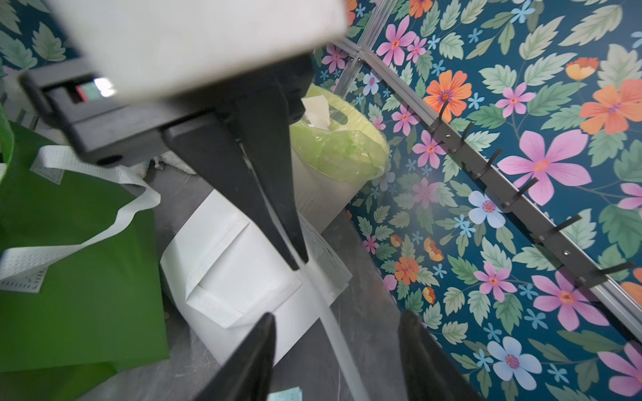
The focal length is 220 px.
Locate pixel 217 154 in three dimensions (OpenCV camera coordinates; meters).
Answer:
(-0.043, -0.014, 0.084)

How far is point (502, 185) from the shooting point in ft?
1.442

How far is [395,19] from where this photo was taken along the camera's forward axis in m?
0.686

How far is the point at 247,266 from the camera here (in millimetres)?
312

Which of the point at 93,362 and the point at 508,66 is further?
the point at 508,66

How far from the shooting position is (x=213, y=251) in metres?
0.325

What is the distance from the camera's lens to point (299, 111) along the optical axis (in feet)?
0.464

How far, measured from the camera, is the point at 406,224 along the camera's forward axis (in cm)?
64.0

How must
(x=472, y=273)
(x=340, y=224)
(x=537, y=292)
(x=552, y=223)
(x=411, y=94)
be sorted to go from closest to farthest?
(x=552, y=223) → (x=537, y=292) → (x=472, y=273) → (x=411, y=94) → (x=340, y=224)

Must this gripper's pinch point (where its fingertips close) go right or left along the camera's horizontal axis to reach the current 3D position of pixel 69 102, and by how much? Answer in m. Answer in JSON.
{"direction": "left", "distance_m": 0.077}

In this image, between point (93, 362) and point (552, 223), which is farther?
point (552, 223)

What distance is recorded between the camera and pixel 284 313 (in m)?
0.307

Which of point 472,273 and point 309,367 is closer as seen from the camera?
point 309,367

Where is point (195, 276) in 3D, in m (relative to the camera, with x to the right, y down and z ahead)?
(-0.195, 0.108, 0.320)

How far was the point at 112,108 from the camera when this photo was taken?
0.224 feet

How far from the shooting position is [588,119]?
0.376m

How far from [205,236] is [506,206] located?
52.7 centimetres

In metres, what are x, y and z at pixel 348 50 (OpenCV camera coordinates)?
(0.057, -0.452, 0.751)

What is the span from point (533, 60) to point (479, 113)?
0.383 feet

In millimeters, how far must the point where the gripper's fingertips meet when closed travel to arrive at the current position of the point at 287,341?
252

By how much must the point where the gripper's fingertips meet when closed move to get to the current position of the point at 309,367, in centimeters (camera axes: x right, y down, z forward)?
(-4.4, 26.2, 34.2)

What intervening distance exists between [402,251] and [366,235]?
141mm

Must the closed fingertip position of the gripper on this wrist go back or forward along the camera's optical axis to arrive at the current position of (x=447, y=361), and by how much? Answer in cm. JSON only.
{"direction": "back", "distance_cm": 2.9}

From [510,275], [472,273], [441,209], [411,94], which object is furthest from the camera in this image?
[411,94]

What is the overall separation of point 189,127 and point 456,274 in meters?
0.607

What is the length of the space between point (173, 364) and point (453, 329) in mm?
566

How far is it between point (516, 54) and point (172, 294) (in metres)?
0.760
